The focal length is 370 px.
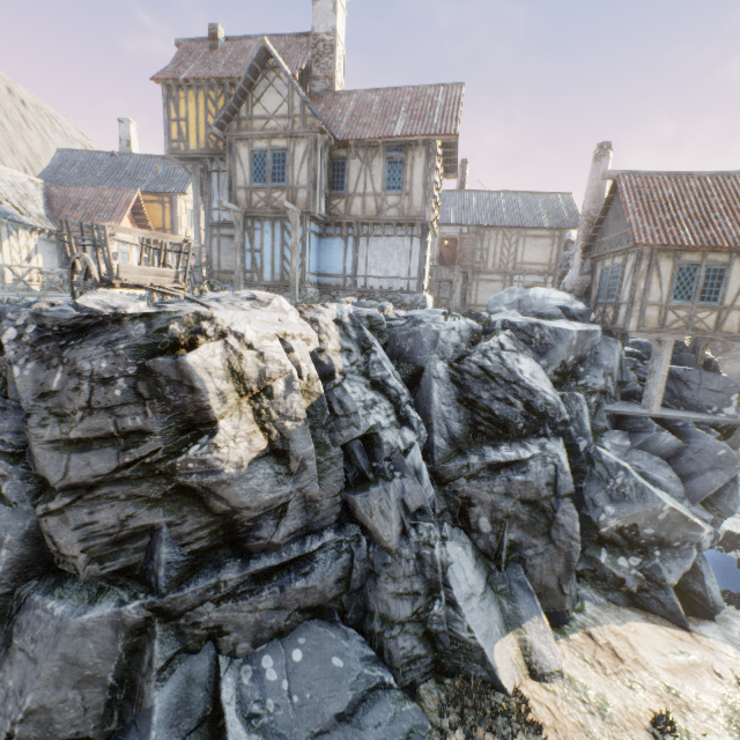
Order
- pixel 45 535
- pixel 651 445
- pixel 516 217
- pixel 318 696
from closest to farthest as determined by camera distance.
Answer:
1. pixel 45 535
2. pixel 318 696
3. pixel 651 445
4. pixel 516 217

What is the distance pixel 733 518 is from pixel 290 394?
25.6m

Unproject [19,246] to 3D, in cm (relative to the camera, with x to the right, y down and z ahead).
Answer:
(-1759, -617, 1855)

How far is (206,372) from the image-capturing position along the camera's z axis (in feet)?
19.1

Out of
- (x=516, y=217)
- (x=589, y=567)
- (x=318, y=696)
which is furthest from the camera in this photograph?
(x=516, y=217)

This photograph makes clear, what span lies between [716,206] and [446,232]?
46.9 ft

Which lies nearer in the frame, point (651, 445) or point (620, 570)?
point (620, 570)

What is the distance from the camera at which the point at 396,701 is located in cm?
681

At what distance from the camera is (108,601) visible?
18.8 ft

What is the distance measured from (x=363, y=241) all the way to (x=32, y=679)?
1599 centimetres

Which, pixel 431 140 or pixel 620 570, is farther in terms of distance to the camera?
pixel 431 140

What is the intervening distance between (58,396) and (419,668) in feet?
27.1

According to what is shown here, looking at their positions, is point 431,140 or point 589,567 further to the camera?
point 431,140

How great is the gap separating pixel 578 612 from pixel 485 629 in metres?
4.02

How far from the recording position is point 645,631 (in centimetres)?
1052

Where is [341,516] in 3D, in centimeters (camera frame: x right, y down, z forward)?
(-60, 311, 786)

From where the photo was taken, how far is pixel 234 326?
20.4ft

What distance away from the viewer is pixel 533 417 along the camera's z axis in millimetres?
10930

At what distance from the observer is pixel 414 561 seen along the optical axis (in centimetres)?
778

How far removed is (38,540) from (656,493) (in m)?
15.0

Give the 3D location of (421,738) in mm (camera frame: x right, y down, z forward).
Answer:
(920, 6586, 6617)

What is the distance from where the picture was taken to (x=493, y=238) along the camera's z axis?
24828 millimetres

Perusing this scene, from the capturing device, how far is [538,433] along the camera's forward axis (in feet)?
35.9
